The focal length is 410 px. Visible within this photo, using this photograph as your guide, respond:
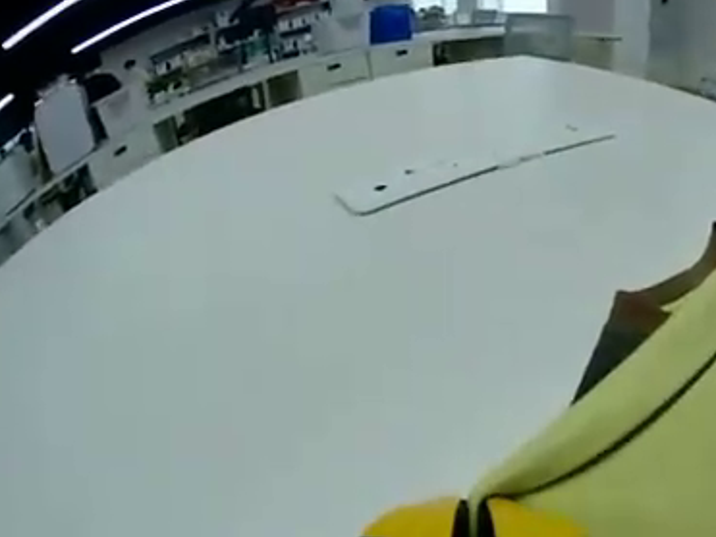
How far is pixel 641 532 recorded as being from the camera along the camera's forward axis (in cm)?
8.2

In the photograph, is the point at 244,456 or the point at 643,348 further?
the point at 244,456

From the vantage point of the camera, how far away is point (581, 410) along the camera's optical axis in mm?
123

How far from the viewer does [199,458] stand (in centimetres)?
16.2

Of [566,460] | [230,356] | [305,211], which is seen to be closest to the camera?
[566,460]

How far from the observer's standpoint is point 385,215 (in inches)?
11.65

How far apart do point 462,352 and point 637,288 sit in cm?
10.3

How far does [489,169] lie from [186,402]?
0.286m

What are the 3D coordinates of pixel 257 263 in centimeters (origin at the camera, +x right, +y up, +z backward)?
(-7.1, 0.5, -28.3)

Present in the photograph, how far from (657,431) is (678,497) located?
29mm

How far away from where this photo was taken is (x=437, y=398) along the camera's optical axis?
157mm

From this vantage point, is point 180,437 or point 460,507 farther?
point 180,437

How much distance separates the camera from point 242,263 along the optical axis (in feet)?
0.950

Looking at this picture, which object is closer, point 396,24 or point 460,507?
point 460,507

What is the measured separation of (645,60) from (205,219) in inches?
176.46

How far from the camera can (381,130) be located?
482 millimetres

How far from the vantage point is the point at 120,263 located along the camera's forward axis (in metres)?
0.372

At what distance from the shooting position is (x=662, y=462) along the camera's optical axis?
9.7cm

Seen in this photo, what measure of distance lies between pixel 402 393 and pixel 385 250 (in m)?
0.112

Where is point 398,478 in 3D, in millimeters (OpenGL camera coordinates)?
(12, -75, -133)

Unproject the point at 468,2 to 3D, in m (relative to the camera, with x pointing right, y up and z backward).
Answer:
(1.271, 3.942, -4.907)

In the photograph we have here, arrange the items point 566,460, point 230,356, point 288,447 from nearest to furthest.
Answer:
point 566,460 → point 288,447 → point 230,356

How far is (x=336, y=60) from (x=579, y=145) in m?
1.976
